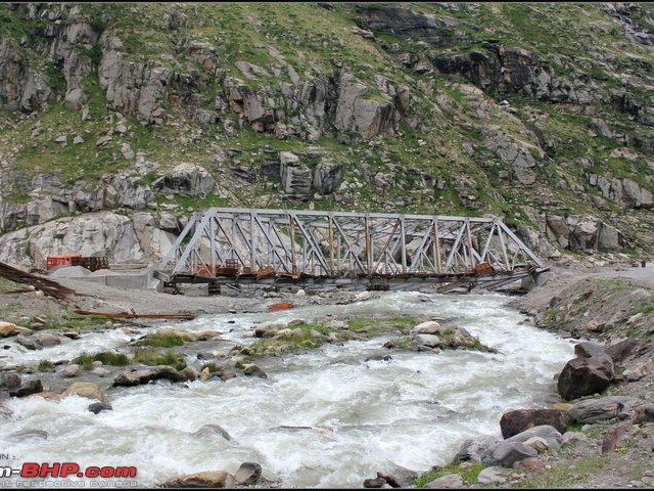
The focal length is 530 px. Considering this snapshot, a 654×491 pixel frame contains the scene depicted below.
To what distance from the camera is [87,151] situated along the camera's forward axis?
74582mm

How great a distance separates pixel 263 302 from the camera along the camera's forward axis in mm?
45084

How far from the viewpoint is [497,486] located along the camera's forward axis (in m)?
9.03

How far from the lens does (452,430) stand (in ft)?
43.3

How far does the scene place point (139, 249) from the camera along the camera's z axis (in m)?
63.0

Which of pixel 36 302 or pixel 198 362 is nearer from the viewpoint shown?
pixel 198 362

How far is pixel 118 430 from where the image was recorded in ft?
40.1

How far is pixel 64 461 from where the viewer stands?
10.4 metres

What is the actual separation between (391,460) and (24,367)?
12836 mm

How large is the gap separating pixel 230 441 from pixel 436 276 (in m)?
38.4

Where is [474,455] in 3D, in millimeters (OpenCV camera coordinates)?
(3033, 4318, 10884)

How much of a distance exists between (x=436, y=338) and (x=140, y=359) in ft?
40.5

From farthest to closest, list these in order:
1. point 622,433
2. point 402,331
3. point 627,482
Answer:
1. point 402,331
2. point 622,433
3. point 627,482

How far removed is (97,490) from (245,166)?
233ft

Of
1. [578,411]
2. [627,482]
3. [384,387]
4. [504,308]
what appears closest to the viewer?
[627,482]

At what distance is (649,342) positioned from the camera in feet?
58.5

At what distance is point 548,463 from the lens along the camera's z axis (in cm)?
970

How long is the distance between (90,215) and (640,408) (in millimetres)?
66311

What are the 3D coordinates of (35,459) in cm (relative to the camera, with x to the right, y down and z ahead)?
(-588, 431, 1042)

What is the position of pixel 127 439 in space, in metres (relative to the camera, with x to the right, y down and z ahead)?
(-4.50, 4.37, 11.72)

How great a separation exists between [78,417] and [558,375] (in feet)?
47.4

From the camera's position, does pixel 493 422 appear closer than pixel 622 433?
No

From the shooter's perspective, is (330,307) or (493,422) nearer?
(493,422)
